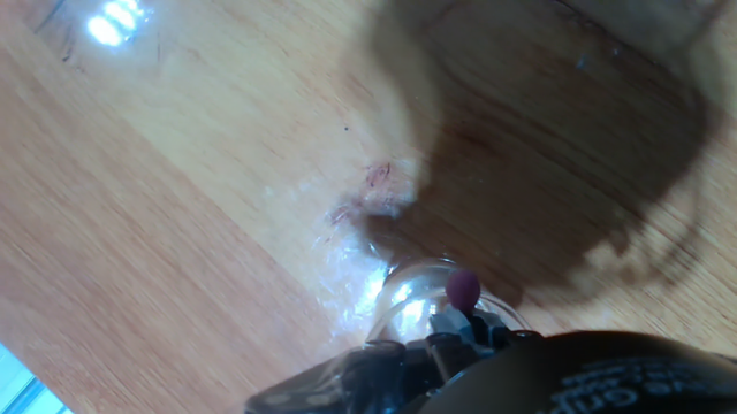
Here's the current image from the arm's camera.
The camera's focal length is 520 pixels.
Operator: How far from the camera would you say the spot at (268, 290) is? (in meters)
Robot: 0.326
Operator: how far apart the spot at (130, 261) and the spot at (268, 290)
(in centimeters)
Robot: 8.9
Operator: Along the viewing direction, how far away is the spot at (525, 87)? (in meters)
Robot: 0.309
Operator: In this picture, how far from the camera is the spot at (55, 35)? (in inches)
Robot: 12.7
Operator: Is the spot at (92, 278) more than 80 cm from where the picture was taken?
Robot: No.
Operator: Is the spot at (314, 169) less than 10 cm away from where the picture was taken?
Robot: No.
